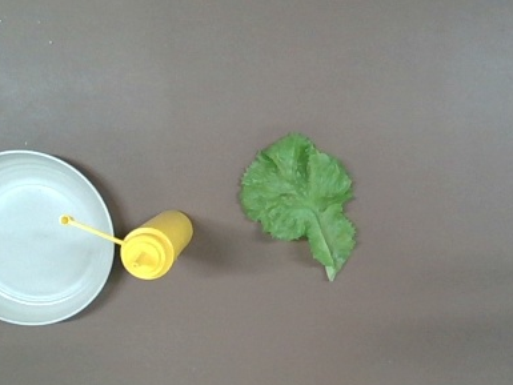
> Ignore everything else; how wide is the lettuce leaf? Give it in millimeters.
Around 141 mm.
